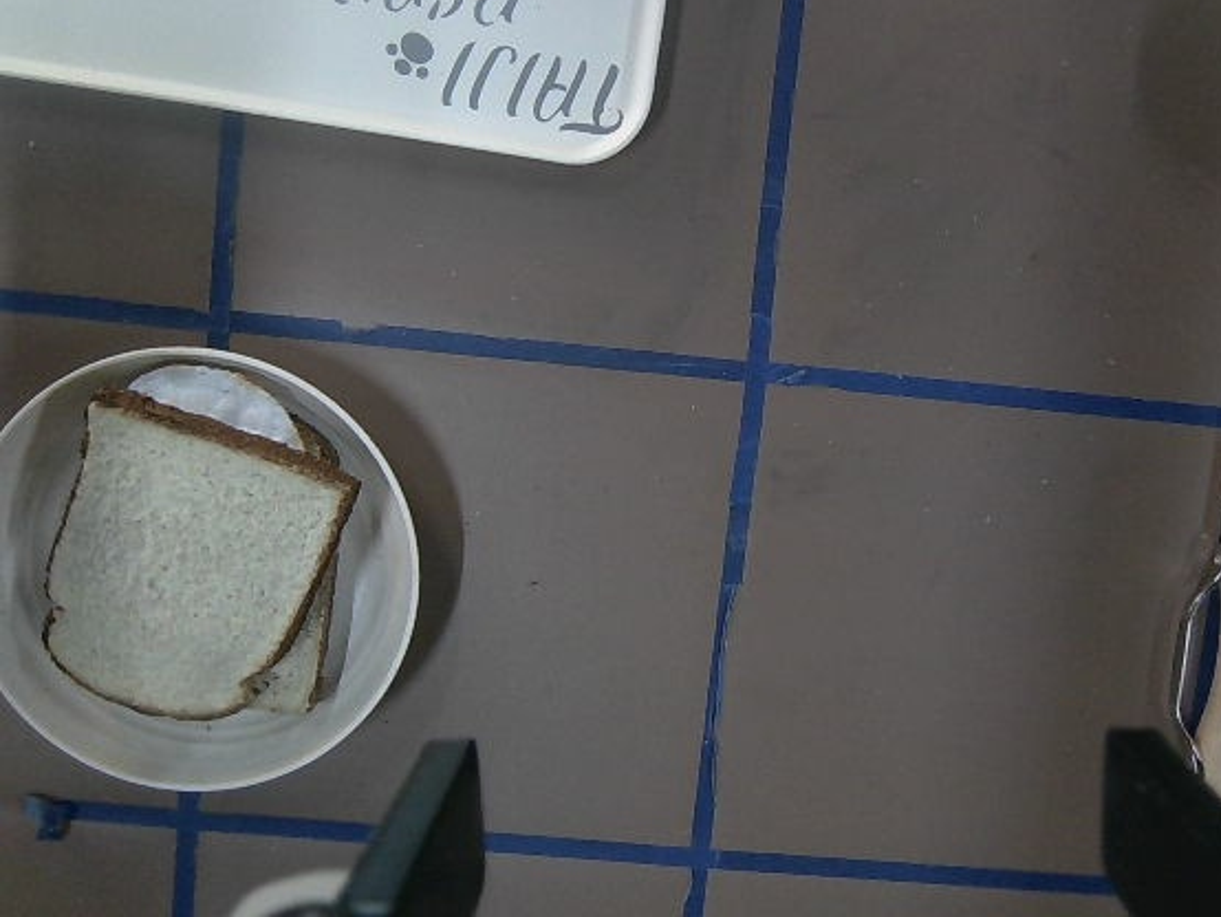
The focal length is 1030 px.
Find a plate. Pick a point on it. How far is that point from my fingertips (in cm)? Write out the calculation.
Where the fingertips would meet: at (785, 757), depth ≈ 16.0 cm
Plate: at (252, 746), depth ≈ 47.0 cm
Forward = object depth − fingertip depth = 47.0 − 16.0 = 31.0 cm
Right of the fingertips ≈ -22.2 cm
Down from the fingertips ≈ 10.7 cm
Straight-line distance = √(forward² + right² + down²) = √(31.0² + (-22.2)² + 10.7²) = 39.6 cm
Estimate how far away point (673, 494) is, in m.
0.474
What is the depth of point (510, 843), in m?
0.487
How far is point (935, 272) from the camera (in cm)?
47.0
